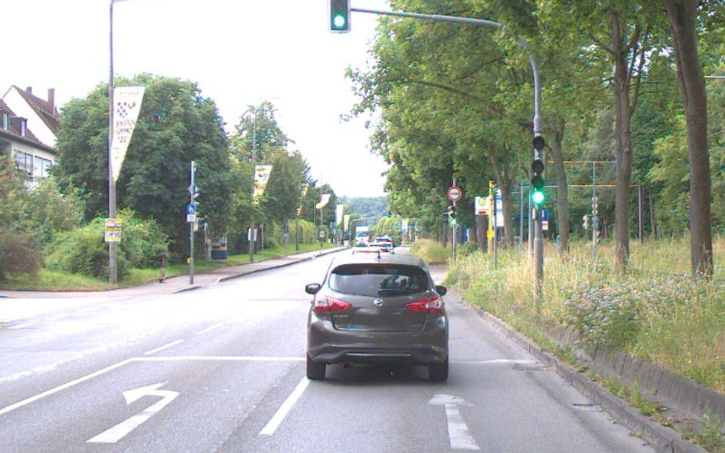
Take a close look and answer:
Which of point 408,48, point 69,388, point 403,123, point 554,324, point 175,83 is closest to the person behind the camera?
point 69,388

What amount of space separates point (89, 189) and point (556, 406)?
185 ft

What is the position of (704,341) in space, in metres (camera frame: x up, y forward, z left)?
(-1.08, 11.98, -3.37)

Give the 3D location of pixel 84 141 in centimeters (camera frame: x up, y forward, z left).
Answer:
(416, 6486, 1434)

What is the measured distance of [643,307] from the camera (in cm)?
1556

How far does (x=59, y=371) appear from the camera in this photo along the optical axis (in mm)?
17204

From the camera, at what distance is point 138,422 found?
1151 centimetres

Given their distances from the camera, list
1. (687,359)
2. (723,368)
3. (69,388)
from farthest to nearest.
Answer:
(69,388) > (687,359) > (723,368)

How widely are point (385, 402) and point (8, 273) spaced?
3319 cm

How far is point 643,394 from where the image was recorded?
11.6 meters

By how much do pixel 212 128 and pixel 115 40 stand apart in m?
16.9

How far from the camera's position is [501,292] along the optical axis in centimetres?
3208

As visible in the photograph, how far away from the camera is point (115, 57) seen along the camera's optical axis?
164 feet

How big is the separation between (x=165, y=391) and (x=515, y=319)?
1127 cm

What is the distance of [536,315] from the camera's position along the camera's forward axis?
71.1ft

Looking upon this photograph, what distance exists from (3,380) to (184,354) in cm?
380

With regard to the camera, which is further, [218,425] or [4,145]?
[4,145]

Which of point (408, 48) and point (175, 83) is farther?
point (175, 83)

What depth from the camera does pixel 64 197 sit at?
65.1 metres

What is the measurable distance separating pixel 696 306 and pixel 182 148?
52.0 metres

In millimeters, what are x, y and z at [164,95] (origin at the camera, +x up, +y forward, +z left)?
(6598, 65944, 10433)

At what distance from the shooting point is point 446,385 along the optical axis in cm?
1499

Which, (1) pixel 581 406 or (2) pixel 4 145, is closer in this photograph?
(1) pixel 581 406
